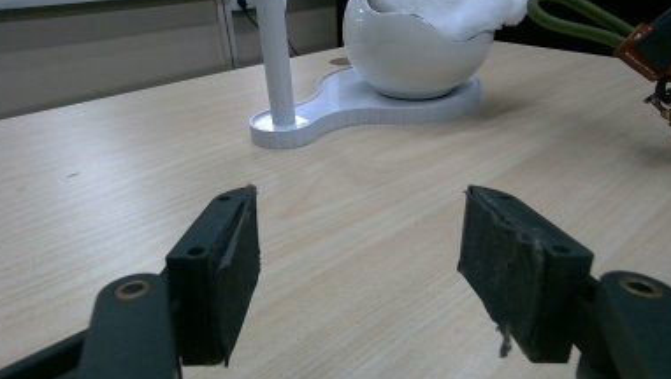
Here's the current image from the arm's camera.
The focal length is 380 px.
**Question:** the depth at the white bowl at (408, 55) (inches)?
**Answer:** It's about 11.9 inches away.

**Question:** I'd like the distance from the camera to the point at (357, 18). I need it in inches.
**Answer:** 12.4 inches.

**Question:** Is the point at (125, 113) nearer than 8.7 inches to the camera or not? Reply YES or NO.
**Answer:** NO

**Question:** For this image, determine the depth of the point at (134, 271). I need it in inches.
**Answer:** Estimated at 7.4 inches.

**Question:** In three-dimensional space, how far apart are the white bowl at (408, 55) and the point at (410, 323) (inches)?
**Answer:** Roughly 8.6 inches.

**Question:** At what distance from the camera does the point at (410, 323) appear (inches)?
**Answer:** Approximately 6.2 inches.

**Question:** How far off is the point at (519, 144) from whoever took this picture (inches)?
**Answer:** I'd say 11.6 inches.

